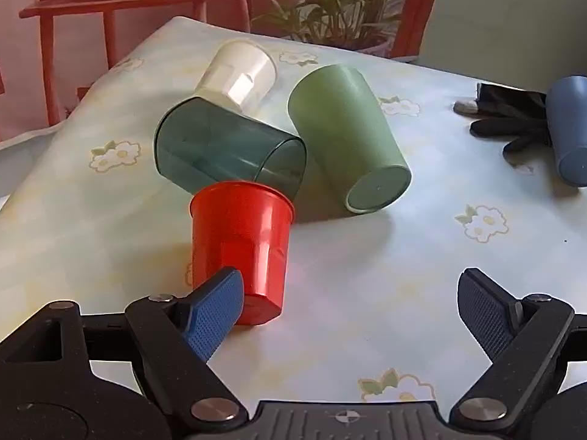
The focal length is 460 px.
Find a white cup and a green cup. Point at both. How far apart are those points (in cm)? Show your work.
White cup: pixel (238, 72), depth ≈ 36.2 cm
Green cup: pixel (351, 137), depth ≈ 31.7 cm
Gap across the image ≈ 10.9 cm
Depth gap = 36.2 - 31.7 = 4.5 cm
Distance = √(gap across the image² + depth gap²) = √(10.9² + 4.5²) = 11.8 cm
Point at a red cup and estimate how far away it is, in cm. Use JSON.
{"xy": [241, 243], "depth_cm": 23.2}
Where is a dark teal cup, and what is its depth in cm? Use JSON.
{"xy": [227, 149], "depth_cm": 29.5}
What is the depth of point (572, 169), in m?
0.390
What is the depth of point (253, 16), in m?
0.886
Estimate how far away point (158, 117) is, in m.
0.382
